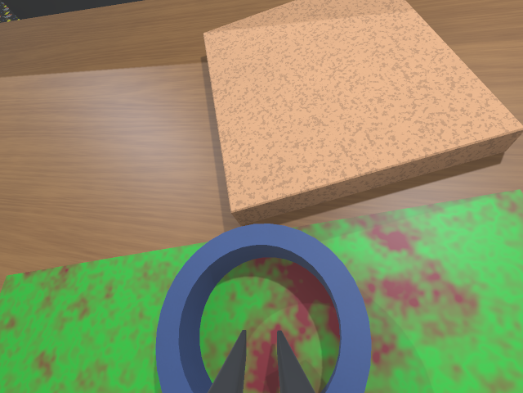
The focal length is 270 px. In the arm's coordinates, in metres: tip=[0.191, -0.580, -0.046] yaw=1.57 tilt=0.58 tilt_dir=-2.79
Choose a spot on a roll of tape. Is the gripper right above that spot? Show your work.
Roll of tape: pixel (228, 255)
Where the gripper would land: (266, 341)
Gap right in the image ≈ -0.017 m
Gap up in the image ≈ 0.041 m
Image right, in the arm's axes = (cos(yaw), sin(yaw)) = (cos(1.57), sin(1.57)) = (0.001, 1.000)
Image up, in the arm's axes = (-sin(yaw), cos(yaw)) = (-1.000, 0.001)
Move = gap right × image right + gap up × image up = -0.017 × (0.001, 1.000) + 0.041 × (-1.000, 0.001) = (-0.041, -0.017) m
New position = tip + move = (0.191, -0.580) + (-0.041, -0.017) = (0.150, -0.597) m
Distance to move = √((-0.041)² + (-0.017)²) = 0.044 m
Lined up (within 0.02 m)? 0.044 ≥ 0.02, so no
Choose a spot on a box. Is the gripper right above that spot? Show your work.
Box: pixel (342, 104)
Where the gripper would land: (266, 341)
Gap right in the image ≈ 0.055 m
Gap up in the image ≈ 0.137 m
Image right, in the arm's axes = (cos(yaw), sin(yaw)) = (cos(1.57), sin(1.57)) = (0.001, 1.000)
Image up, in the arm's axes = (-sin(yaw), cos(yaw)) = (-1.000, 0.001)
Move = gap right × image right + gap up × image up = 0.055 × (0.001, 1.000) + 0.137 × (-1.000, 0.001) = (-0.137, 0.055) m
New position = tip + move = (0.191, -0.580) + (-0.137, 0.055) = (0.054, -0.525) m
Distance to move = √((-0.137)² + 0.055²) = 0.148 m
Lined up (within 0.02 m)? 0.148 ≥ 0.02, so no
